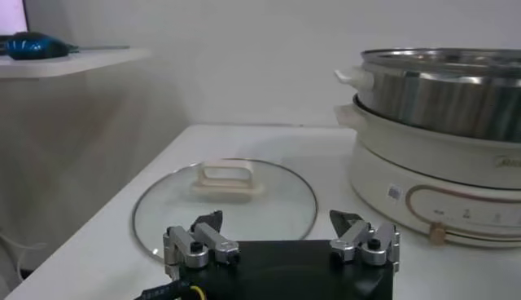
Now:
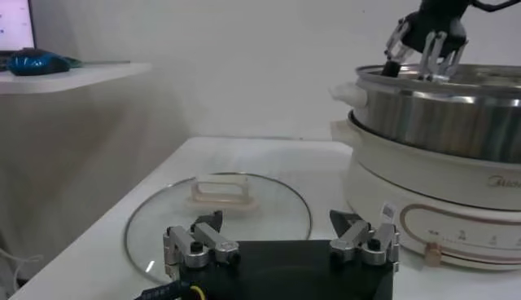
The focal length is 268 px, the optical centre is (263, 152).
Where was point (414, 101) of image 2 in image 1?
[421, 82]
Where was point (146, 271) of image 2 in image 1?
[156, 254]
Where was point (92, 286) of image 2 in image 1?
[103, 269]
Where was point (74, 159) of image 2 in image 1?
[73, 148]
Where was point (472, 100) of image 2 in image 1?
[479, 81]
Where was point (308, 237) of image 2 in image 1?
[314, 220]
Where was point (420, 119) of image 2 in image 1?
[428, 100]
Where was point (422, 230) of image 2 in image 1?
[427, 210]
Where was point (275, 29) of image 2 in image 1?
[276, 13]
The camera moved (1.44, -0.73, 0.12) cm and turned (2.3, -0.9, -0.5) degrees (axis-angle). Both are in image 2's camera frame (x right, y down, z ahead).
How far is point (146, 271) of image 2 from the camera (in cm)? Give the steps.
Match in image 1: (156, 254)
Lens distortion: small
With the camera's turn undone = (156, 254) rotated by (-2.3, 0.9, 0.5) degrees = (158, 265)
Parallax in x = 158 - 146 = 12 px
Pixels from centre = 158 - 263 = -105 px
Depth = (focal length · move right - pixels from centre · move ahead) / parallax = (268 · 1.44 - (-105) · 0.12) / 12 = (385.92 - (-12.6)) / 12 = 398.52 / 12 = 33.2 cm
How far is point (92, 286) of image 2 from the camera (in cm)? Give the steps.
Match in image 1: (103, 269)
Lens distortion: small
With the camera's turn undone = (103, 269) rotated by (-2.3, 0.9, 0.5) degrees = (105, 279)
Parallax in x = 105 - 92 = 13 px
Pixels from centre = 105 - 263 = -158 px
Depth = (focal length · move right - pixels from centre · move ahead) / parallax = (268 · 1.44 - (-158) · 0.12) / 13 = (385.92 - (-18.96)) / 13 = 404.88 / 13 = 31.1 cm
